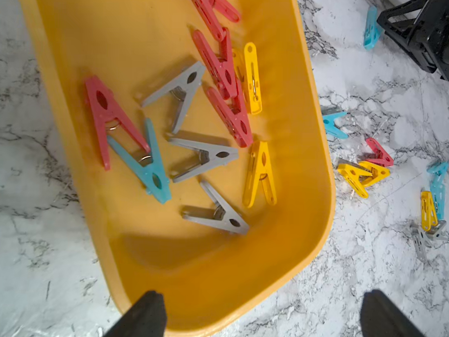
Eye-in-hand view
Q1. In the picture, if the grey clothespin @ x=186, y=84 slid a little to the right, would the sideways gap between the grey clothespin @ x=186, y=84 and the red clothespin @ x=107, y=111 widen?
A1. yes

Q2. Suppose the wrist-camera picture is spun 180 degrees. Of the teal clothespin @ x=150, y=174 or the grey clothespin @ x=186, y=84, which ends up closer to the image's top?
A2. the teal clothespin

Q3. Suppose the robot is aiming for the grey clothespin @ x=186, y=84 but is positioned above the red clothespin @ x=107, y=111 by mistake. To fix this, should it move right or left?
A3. right

